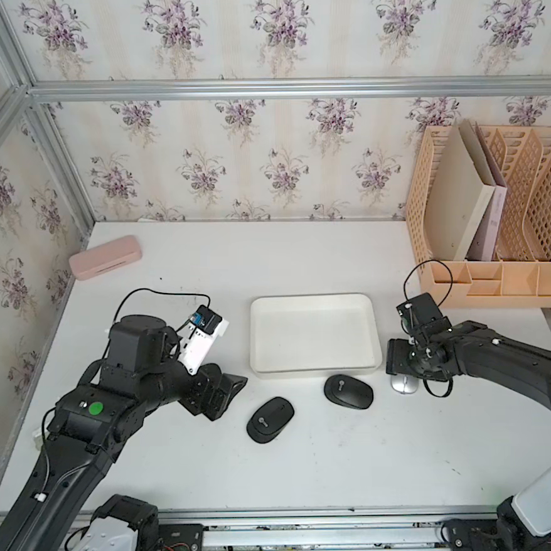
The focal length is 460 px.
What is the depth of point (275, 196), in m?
1.22
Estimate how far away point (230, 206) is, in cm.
123.5
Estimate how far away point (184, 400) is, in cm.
66.2
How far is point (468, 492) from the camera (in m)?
0.84
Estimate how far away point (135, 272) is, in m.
1.13
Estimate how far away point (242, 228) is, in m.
1.26
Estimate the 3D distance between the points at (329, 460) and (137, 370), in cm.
44.3
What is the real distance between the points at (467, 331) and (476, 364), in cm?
7.0
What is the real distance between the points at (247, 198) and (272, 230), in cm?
11.0
